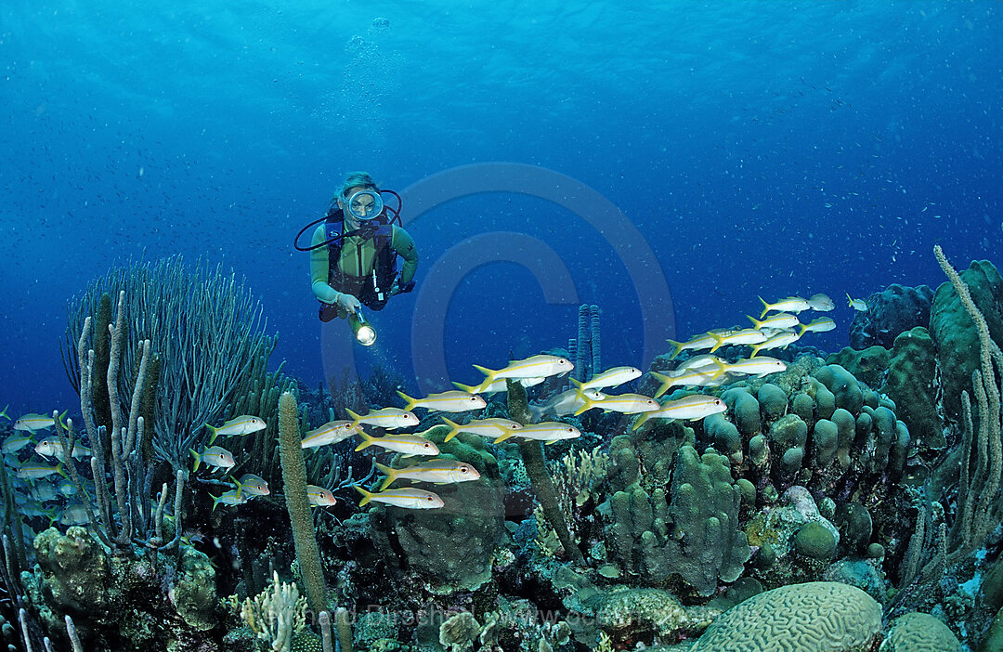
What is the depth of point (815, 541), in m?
3.727
